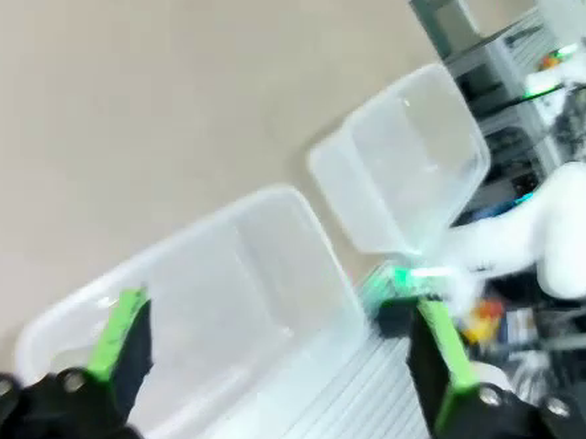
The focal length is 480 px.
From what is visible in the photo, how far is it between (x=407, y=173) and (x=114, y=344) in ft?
2.43

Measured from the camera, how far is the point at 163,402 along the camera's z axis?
46.9cm

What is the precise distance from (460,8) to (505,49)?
33.5 cm

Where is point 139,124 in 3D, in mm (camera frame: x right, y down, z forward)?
(-172, -107, 516)

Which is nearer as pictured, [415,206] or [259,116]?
[259,116]

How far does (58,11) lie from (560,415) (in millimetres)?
582

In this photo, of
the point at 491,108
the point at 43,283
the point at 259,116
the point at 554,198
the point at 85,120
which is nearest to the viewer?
the point at 43,283

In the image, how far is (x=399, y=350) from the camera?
0.92 meters

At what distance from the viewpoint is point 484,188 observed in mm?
2198

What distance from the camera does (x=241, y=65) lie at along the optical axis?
625 mm

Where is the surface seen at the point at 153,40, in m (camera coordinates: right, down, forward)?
(-0.171, -0.220, 0.547)

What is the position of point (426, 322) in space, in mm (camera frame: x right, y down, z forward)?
(38, 29, 131)

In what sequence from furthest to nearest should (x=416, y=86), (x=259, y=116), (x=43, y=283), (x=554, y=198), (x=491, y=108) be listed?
(x=491, y=108) → (x=416, y=86) → (x=554, y=198) → (x=259, y=116) → (x=43, y=283)

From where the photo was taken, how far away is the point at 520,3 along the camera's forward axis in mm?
1953

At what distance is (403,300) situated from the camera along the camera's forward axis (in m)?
0.89

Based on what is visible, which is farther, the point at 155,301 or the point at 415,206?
the point at 415,206

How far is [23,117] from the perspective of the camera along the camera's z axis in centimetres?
43.2

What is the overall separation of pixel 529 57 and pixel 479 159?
5.000 ft

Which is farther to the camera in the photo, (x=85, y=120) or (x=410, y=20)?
(x=410, y=20)

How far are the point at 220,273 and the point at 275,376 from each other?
14.3 centimetres

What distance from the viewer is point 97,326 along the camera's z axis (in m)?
0.44

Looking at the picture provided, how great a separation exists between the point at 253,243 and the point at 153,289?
14.3 cm

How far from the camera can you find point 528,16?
7.264ft
